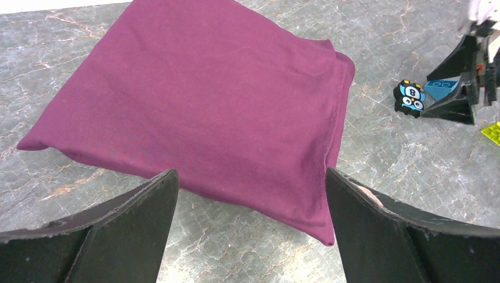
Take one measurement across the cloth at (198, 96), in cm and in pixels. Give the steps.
True span ~ 35.4 cm
Edge pixels: (83, 61), (340, 141)
Span in pixels = sqrt((340 - 83)**2 + (141 - 61)**2) = 269 px
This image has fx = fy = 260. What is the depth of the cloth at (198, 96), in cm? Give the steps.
Distance from the camera = focal length * true span / span in pixels = 260 * 35.4 / 269 = 34.2 cm
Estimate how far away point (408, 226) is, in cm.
7.0
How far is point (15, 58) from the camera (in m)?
0.390
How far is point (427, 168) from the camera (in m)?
0.440
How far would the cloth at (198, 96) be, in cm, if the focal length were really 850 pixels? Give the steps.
Distance from the camera = focal length * true span / span in pixels = 850 * 35.4 / 269 = 111.9 cm
